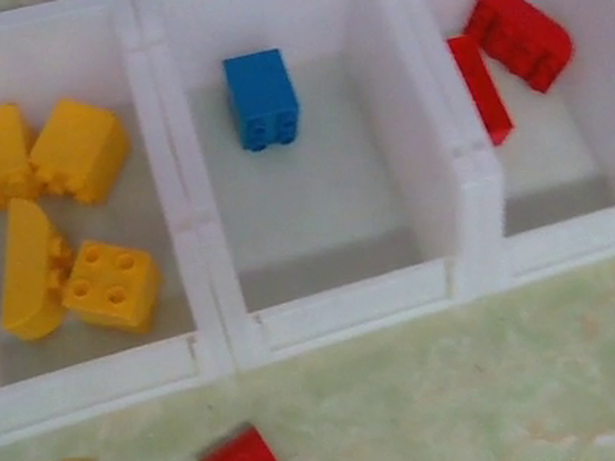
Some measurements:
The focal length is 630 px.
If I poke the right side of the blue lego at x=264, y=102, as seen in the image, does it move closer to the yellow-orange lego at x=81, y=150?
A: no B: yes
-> B
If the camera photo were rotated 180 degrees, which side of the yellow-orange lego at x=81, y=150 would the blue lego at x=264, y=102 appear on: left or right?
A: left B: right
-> A
